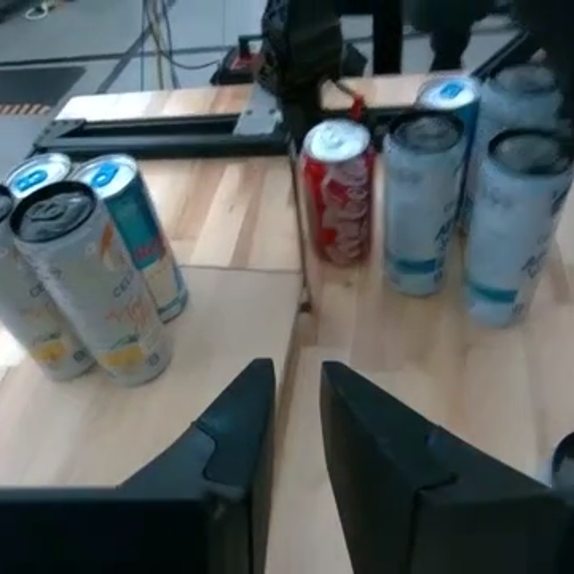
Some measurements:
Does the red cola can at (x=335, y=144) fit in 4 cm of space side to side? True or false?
False
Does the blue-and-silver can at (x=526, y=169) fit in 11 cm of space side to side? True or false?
True
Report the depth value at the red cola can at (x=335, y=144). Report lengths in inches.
16.7 in
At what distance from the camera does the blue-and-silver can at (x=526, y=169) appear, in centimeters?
32.2 cm
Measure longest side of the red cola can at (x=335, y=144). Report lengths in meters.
0.131 m
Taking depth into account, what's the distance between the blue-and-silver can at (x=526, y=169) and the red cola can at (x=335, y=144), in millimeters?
151 mm
